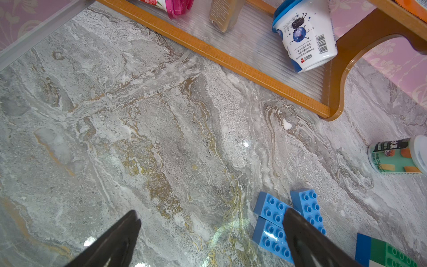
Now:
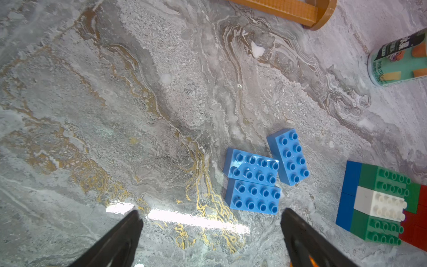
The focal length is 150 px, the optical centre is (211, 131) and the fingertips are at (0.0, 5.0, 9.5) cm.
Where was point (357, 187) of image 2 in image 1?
[369, 260]
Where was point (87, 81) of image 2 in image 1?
[176, 118]
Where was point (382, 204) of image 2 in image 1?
out of view
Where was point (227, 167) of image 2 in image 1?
[260, 207]
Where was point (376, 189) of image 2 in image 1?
[386, 265]
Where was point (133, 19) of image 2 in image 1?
[212, 89]
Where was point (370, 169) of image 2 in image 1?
[380, 245]
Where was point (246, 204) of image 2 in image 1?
[273, 246]
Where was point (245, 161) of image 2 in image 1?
[275, 205]
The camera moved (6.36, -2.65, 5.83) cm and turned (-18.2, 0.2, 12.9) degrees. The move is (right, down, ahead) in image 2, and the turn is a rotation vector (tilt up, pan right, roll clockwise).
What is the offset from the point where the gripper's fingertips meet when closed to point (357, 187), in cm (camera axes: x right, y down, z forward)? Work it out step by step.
Match in image 1: (369, 260)
Lens distortion: small, but non-square pixels can throw off triangulation
Estimated depth ~ 21.9 cm
Right of the camera ~ 21.4 cm
Down from the camera ~ 7.7 cm
Offset = (right, down, depth) - fingertips = (21.4, 7.7, 21.9) - (0.0, 5.0, 9.5) = (21.4, 2.7, 12.4) cm
Between the fingers? no
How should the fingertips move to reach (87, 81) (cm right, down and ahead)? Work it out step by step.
Match in image 1: (176, 118)
Lens distortion: small
With the camera's turn undone = (176, 118) rotated by (18.2, -0.2, -12.9) degrees = (165, 77)
Shift in x = 165 - 87 = 78 px
Pixels from centre = 165 - 211 = -46 px
Depth = (focal length * move right - pixels from centre * move ahead) / shift = (150 * 6.36 - (-46) * 5.83) / 78 = (954 - (-268.18)) / 78 = 1222.18 / 78 = 15.7 cm
Right of the camera ~ -13.1 cm
Down from the camera ~ -4.9 cm
Offset = (right, down, depth) - fingertips = (-13.1, -4.9, 15.7) - (0.0, 5.0, 9.5) = (-13.1, -9.9, 6.2) cm
Between the fingers? no
